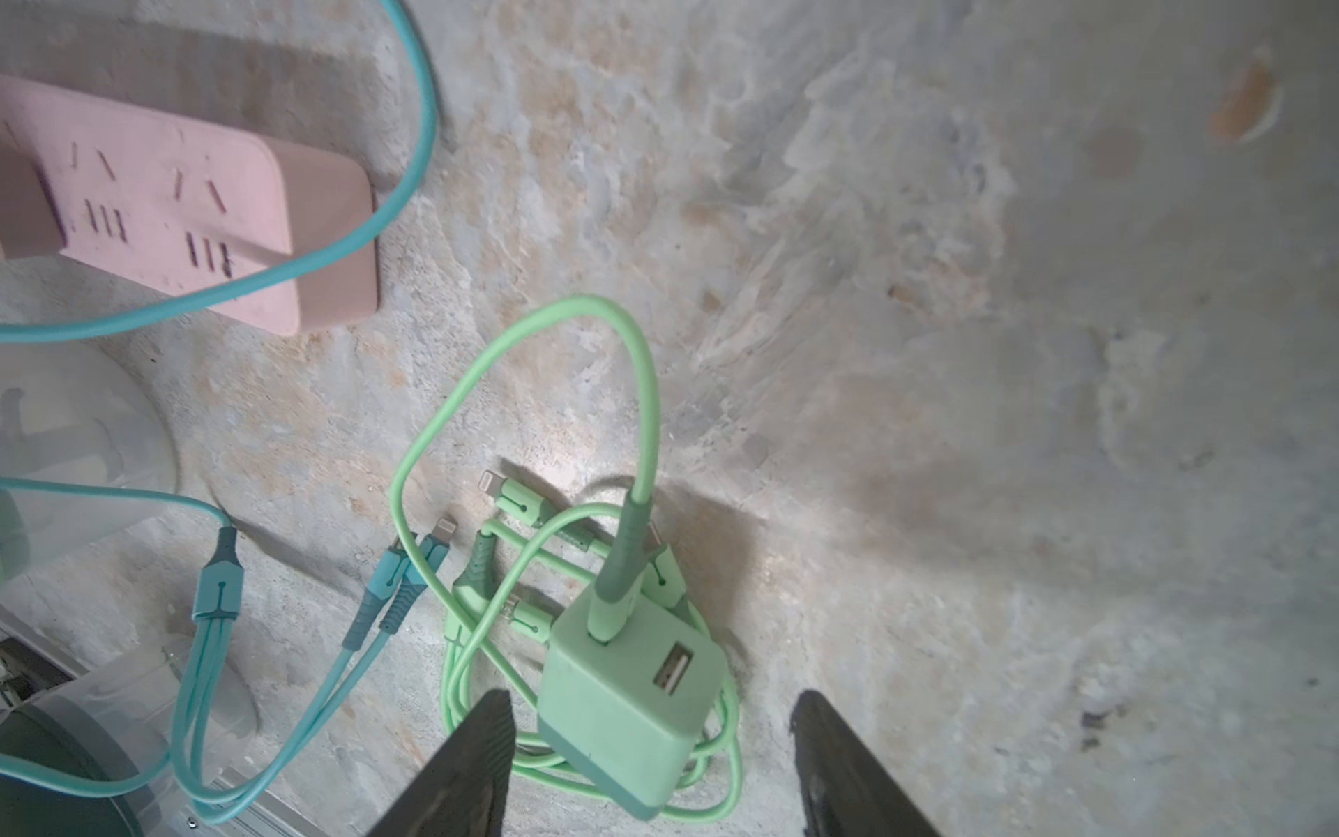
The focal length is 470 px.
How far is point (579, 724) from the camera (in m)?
0.113
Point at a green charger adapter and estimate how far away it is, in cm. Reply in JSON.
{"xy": [630, 692], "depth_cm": 10.6}
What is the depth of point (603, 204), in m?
0.113
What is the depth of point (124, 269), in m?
0.142
